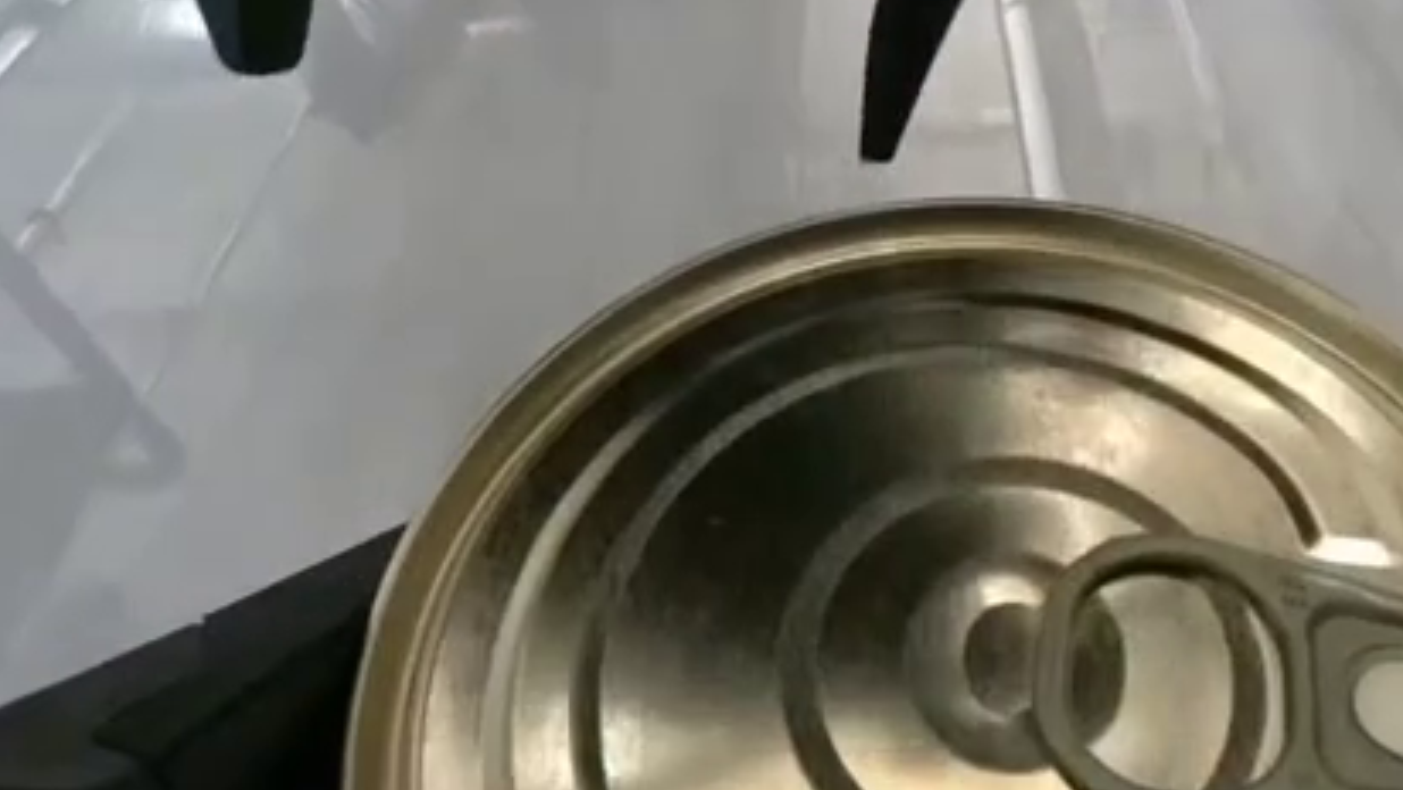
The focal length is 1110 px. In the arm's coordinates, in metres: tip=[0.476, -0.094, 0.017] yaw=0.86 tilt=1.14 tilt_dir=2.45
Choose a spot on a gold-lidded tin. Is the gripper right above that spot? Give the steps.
Gold-lidded tin: pixel (996, 604)
Spot straight below the gripper: (953, 532)
Gap right in the picture: about 0.001 m
Gap up in the picture: about -0.024 m
Picture right, in the arm's axes = (cos(yaw), sin(yaw)) = (cos(0.86), sin(0.86)) = (0.652, 0.758)
Picture up, in the arm's axes = (-sin(yaw), cos(yaw)) = (-0.758, 0.652)
Move = gap right * picture right + gap up * picture up = 0.001 * (0.652, 0.758) + (-0.024) * (-0.758, 0.652) = (0.019, -0.015) m
Target = tip + move = (0.476, -0.094) + (0.019, -0.015) = (0.495, -0.109) m
Distance to move = sqrt(0.019^2 + (-0.015)^2) = 0.024 m
Lined up (within 0.02 m)? 0.024 >= 0.02, so no
